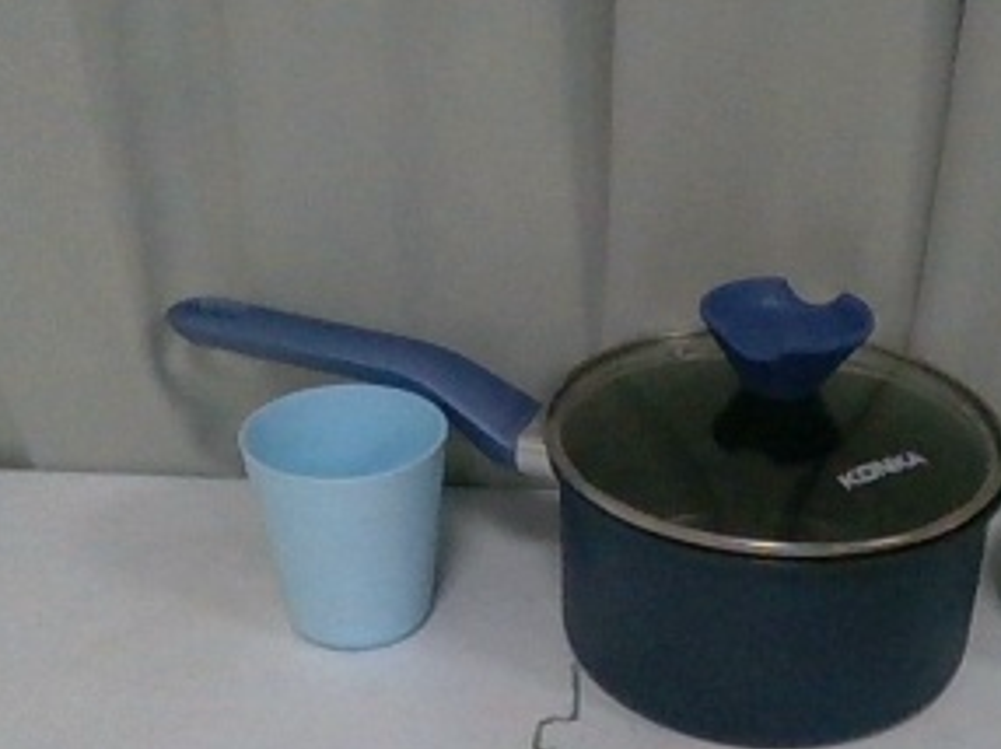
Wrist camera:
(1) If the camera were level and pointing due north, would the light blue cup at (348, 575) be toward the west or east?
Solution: west
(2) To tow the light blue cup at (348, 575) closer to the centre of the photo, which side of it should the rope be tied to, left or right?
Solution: right
